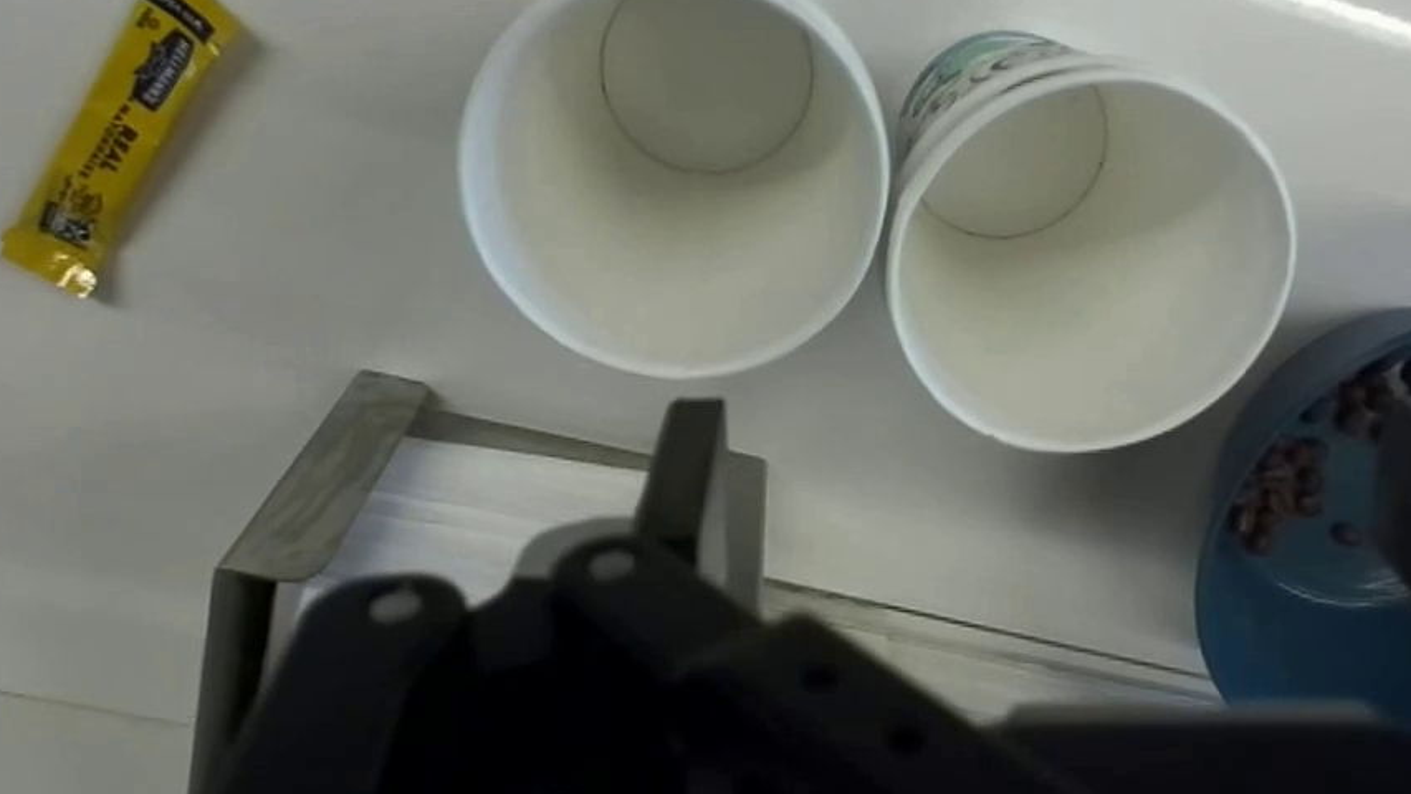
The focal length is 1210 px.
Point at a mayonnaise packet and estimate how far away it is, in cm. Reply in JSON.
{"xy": [179, 30], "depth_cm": 34.8}
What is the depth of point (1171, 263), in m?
0.30
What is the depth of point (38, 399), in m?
0.40
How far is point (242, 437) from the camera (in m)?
0.41
